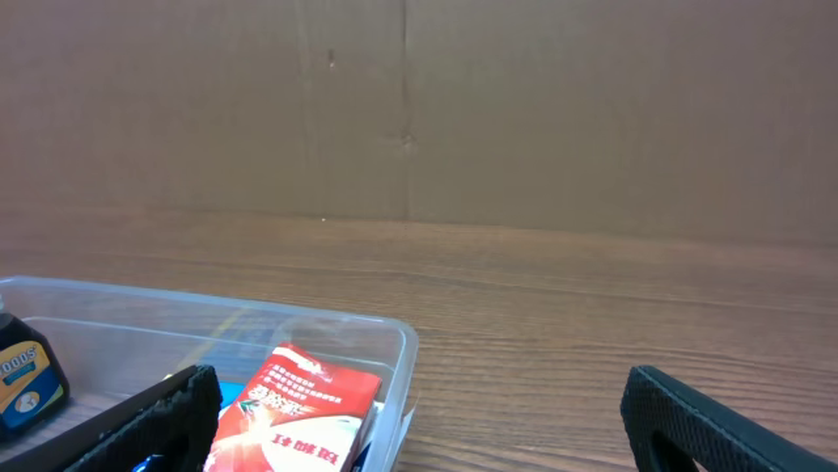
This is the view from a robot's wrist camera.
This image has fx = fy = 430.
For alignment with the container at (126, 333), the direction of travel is left.
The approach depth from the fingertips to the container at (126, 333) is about 0.18 metres.
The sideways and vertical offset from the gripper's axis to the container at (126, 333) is 0.21 metres left and 0.12 metres down.
